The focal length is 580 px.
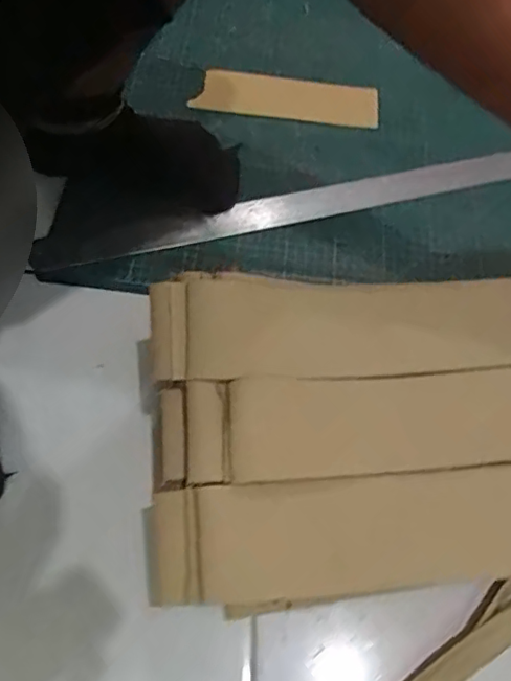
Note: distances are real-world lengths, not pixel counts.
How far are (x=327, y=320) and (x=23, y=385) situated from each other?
0.276 meters

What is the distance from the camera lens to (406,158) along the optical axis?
66.5 cm

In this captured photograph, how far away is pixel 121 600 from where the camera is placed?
0.440 m

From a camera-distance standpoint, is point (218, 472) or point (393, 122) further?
point (393, 122)

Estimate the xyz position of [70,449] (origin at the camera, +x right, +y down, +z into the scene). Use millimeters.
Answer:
(-155, 91, 492)

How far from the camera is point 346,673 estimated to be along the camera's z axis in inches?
16.71

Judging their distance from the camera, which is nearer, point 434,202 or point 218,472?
point 218,472

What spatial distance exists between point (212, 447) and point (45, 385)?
209 mm

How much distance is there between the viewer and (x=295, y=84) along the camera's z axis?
71.2 cm

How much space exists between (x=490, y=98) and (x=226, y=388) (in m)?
0.264

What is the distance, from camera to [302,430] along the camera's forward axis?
401mm

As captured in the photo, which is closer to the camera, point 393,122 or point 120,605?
point 120,605

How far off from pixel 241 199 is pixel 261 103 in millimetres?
159

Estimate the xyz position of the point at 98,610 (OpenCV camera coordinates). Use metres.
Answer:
(-0.115, 0.199, 0.434)

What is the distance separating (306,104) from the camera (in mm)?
703

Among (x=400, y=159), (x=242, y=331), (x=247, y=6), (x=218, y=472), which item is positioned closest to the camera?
(x=218, y=472)

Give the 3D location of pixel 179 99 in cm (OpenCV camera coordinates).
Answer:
(-9.1, -28.7, 68.7)

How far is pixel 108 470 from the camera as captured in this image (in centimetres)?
48.4

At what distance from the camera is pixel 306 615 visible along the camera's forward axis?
17.40 inches

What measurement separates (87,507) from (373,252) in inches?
14.40

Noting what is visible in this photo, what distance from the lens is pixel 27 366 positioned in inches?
20.73

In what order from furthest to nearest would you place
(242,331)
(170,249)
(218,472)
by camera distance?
(170,249), (242,331), (218,472)

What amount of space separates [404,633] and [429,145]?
1.673ft
